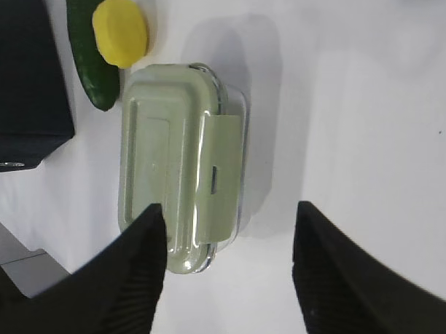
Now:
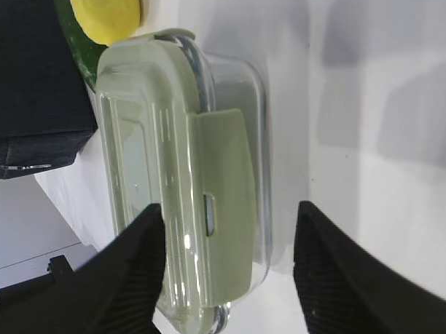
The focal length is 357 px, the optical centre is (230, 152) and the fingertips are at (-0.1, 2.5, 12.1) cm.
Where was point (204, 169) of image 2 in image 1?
[215, 150]
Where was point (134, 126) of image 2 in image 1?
[160, 122]
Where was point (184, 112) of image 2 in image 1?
[208, 113]
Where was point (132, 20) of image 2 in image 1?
[141, 50]
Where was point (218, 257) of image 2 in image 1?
[216, 209]
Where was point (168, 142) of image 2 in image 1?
[193, 132]
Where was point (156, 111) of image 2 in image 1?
[187, 112]
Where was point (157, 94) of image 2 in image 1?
[189, 100]
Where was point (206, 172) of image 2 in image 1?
[216, 152]
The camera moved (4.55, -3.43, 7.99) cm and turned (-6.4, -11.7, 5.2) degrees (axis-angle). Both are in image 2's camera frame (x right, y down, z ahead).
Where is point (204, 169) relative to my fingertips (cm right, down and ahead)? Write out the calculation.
In image 1: (215, 150)
Lens distortion: small
Without the rotation = (215, 150) rotated by (6.4, 11.7, -5.2) degrees = (287, 108)
Parallax in x = 287 - 204 = 83 px
Pixels from centre = 287 - 230 = 57 px
Depth = (focal length * move right - pixels from centre * move ahead) / parallax = (357 * 4.55 - 57 * 7.99) / 83 = (1624.35 - 455.43) / 83 = 1168.92 / 83 = 14.1 cm
Right of the camera = (x - centre x) * depth / focal length = (204 - 230) * 14.1 / 357 = -1.0 cm
Down from the camera = (y - centre y) * depth / focal length = (169 - 152) * 14.1 / 357 = 0.7 cm
From the fingertips = (right, down, depth) - fingertips = (-1.0, 0.7, 14.1) - (-0.1, 2.5, 12.1) = (-0.9, -1.8, 2.0) cm
Between the fingers? no
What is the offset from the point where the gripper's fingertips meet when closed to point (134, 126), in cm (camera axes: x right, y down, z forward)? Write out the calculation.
In image 1: (160, 122)
Lens distortion: small
Without the rotation = (160, 122) rotated by (6.4, 11.7, -5.2) degrees = (229, 85)
Parallax in x = 229 - 134 = 95 px
Pixels from centre = 229 - 230 = -1 px
Depth = (focal length * move right - pixels from centre * move ahead) / parallax = (357 * 4.55 - (-1) * 7.99) / 95 = (1624.35 - (-7.99)) / 95 = 1632.34 / 95 = 17.2 cm
Right of the camera = (x - centre x) * depth / focal length = (134 - 230) * 17.2 / 357 = -4.6 cm
Down from the camera = (y - centre y) * depth / focal length = (126 - 152) * 17.2 / 357 = -1.3 cm
From the fingertips = (right, down, depth) - fingertips = (-4.6, -1.3, 17.2) - (-0.1, 2.5, 12.1) = (-4.5, -3.8, 5.1) cm
Between the fingers? no
